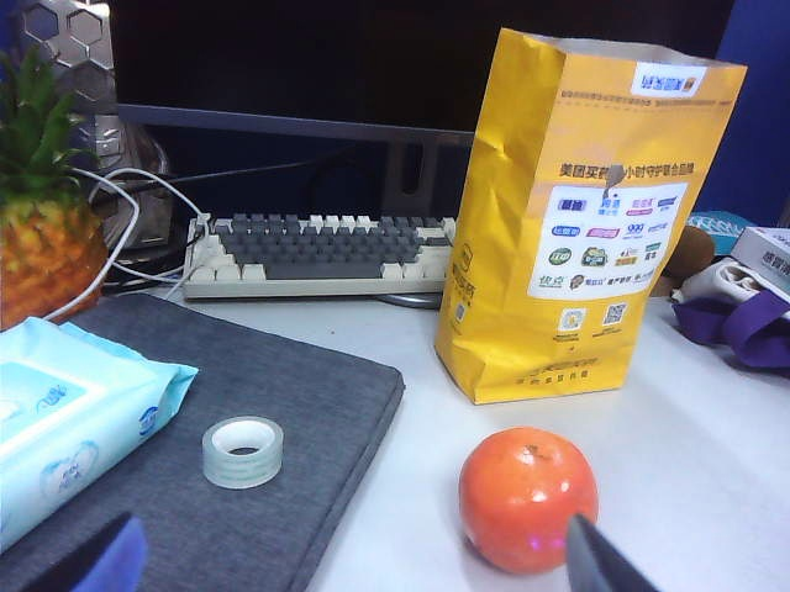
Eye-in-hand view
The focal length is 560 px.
Input: How much does the bag near x=599, y=132 measure along its longest side?
A) 11.3 in
B) 7.0 in
C) 4.4 in
D) 2.8 in
Output: A
Input: To pick up the bag near x=599, y=132, how wide is it across?
A) 6.5 in
B) 11.1 in
Output: A
